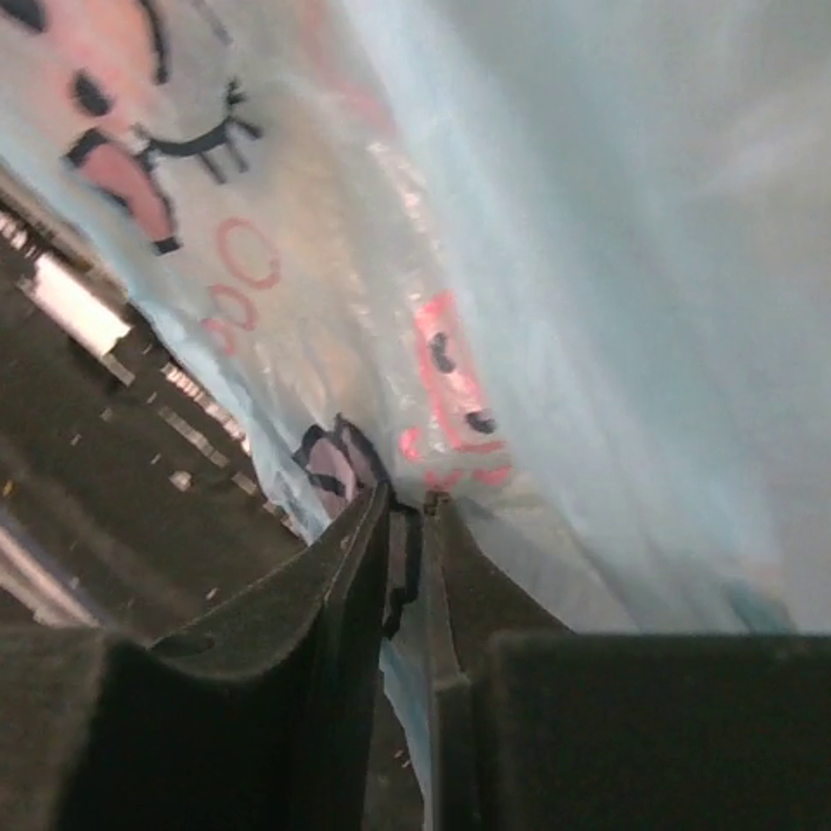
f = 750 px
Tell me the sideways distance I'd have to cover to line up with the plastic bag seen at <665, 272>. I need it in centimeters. right 4.9 centimeters
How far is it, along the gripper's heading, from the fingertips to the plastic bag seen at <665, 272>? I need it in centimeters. 2.9 centimeters
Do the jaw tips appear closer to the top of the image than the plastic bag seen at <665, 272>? no
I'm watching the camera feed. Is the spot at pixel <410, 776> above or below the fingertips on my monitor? below
